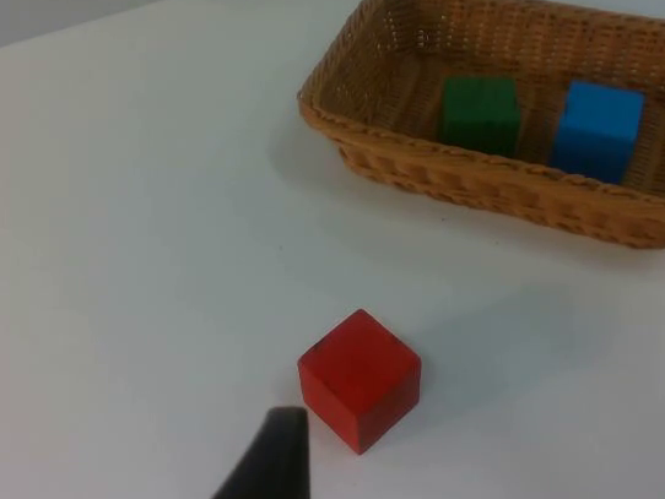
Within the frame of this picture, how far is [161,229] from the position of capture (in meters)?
0.54

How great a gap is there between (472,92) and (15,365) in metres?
0.35

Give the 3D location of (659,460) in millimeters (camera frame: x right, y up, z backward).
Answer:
(177, -114, -412)

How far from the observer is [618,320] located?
47.3 cm

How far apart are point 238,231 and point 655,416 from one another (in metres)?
0.29

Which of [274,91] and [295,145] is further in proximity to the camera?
[274,91]

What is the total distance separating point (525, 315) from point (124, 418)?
0.25 m

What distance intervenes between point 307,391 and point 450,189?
18.5 cm

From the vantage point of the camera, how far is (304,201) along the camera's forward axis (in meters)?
0.55

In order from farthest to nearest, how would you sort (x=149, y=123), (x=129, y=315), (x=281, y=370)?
(x=149, y=123), (x=129, y=315), (x=281, y=370)

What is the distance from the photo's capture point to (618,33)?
570mm

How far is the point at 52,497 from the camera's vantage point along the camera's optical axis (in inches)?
16.37

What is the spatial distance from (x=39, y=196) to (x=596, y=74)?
43.8 cm

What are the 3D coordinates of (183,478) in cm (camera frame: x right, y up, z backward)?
(-8.3, -12.7, -41.9)

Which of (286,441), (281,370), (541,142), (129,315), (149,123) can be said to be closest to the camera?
(286,441)

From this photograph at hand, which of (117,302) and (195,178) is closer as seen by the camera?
(117,302)

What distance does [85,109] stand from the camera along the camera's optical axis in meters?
0.64

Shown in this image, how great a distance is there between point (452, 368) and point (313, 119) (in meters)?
0.19

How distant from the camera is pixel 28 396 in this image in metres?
0.46

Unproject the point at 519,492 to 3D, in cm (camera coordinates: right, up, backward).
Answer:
(10.0, -13.0, -40.4)

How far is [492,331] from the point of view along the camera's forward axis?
472 mm

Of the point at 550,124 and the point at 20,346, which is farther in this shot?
the point at 550,124

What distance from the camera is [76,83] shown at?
2.170 ft
